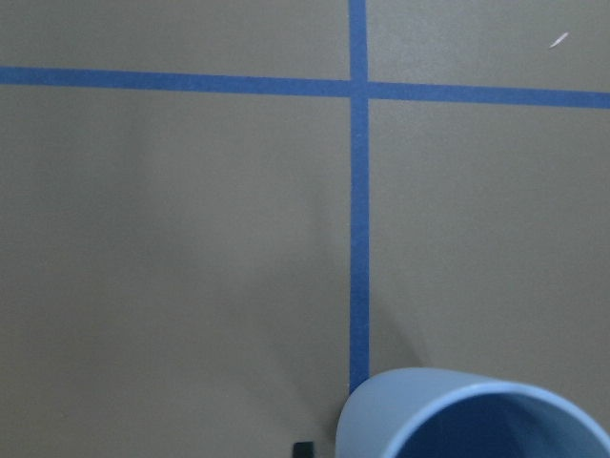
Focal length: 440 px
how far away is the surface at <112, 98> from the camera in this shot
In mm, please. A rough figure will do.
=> 235mm
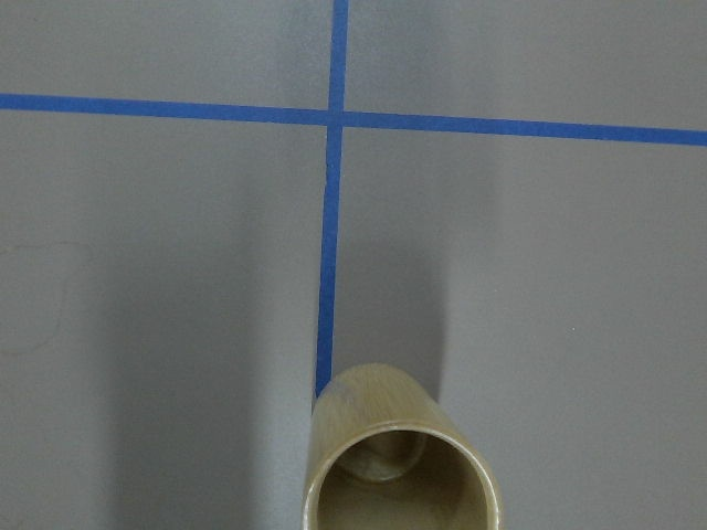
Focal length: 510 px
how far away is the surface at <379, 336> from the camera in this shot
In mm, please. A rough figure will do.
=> 335mm
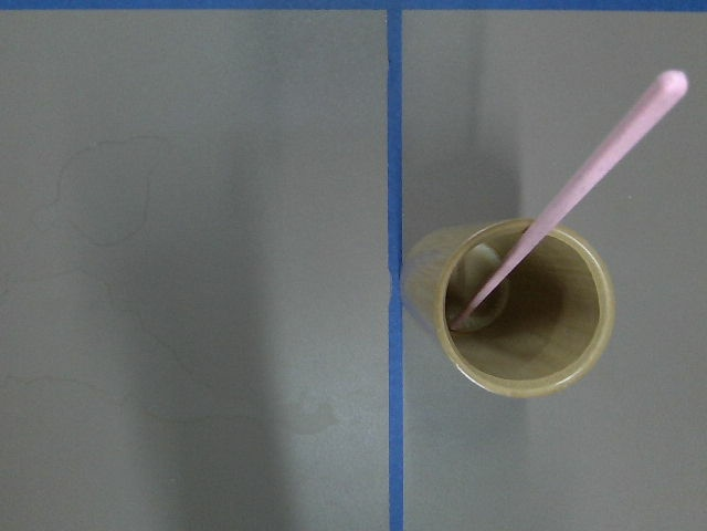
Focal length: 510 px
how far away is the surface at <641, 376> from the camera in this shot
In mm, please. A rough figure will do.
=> 365mm
